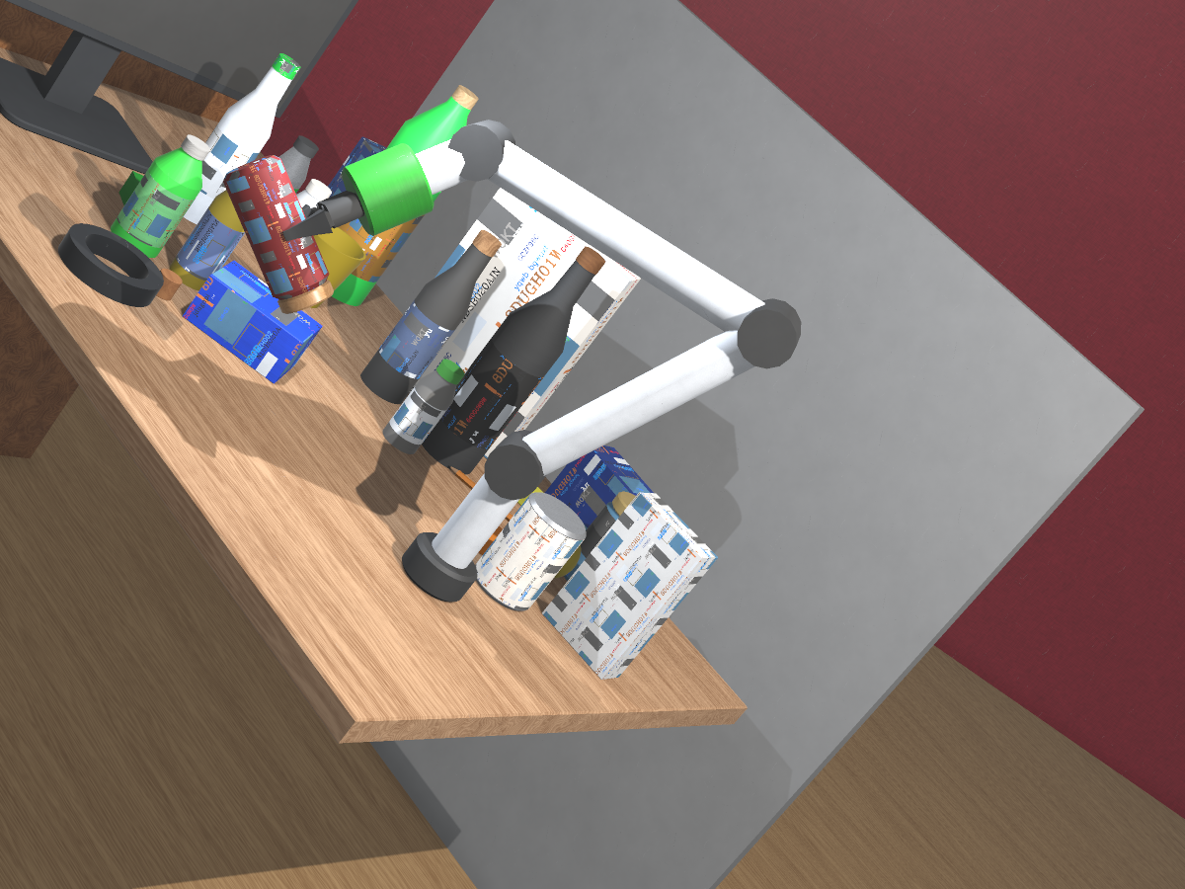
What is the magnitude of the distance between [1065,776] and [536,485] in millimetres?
3517

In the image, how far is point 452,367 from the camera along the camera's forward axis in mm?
2094

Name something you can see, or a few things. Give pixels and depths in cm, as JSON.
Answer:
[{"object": "box", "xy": [251, 321], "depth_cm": 202.0}, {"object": "cylinder", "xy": [169, 284], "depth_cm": 202.5}]

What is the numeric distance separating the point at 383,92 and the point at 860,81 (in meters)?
1.194

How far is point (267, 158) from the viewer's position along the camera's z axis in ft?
5.899

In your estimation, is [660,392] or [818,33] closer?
[660,392]

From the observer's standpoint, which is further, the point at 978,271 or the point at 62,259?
the point at 978,271

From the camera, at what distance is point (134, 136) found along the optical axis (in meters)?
2.364

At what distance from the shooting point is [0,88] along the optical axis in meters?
2.205

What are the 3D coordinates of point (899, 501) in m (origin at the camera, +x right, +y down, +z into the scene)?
(0.400, 0.074, 2.418)

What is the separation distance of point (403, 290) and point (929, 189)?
2172mm

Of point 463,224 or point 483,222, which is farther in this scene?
point 463,224

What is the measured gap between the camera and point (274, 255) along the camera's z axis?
180.6 cm

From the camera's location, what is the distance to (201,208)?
227.2 centimetres

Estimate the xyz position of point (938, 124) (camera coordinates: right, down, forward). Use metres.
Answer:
(0.870, -0.803, 4.655)

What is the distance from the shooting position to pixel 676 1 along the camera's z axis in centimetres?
269.1

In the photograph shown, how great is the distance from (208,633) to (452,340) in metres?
0.820

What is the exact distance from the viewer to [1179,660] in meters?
5.175
